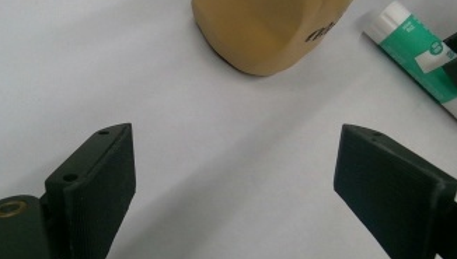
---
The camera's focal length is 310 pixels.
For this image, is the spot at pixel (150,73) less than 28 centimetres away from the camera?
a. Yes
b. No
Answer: a.
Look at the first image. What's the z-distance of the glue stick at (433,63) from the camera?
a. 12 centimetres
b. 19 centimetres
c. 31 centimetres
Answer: b.
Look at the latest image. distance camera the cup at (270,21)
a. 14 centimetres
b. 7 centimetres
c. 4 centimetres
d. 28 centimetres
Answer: a.
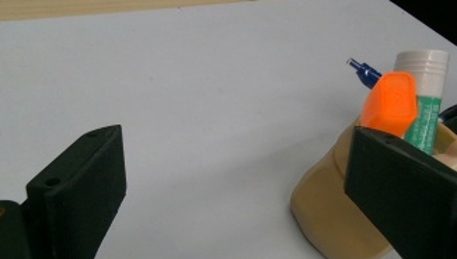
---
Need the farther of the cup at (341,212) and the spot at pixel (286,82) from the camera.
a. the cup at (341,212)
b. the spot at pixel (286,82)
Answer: b.
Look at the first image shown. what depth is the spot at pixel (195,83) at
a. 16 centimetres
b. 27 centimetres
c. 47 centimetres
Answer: a.
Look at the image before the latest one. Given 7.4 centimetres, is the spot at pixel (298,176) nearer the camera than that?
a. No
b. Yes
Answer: a.
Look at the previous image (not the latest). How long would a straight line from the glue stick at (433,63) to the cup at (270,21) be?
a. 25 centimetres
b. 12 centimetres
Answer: b.
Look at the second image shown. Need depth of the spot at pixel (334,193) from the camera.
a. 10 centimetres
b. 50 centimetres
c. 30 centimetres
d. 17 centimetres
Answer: d.
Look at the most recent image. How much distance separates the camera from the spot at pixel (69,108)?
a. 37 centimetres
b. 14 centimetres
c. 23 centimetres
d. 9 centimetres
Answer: c.
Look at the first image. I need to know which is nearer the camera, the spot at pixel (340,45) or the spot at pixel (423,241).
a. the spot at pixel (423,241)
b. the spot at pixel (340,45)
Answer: a.
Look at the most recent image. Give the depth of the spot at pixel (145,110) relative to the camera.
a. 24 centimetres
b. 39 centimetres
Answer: a.
